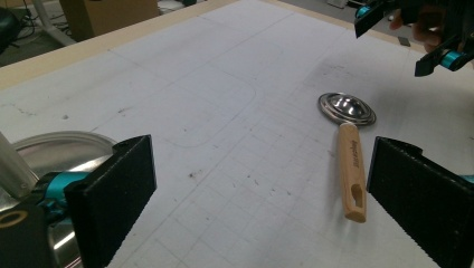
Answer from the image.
Taking the camera as the origin, where is the light wooden handle? Express it as x, y, z in mm along x right, y down, z forward.

(104, 26, 220)

Determine the 3D coordinates of the ladle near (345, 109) in the camera frame, defined as x right, y down, z forward, and express them in mm.

(138, -30, 307)

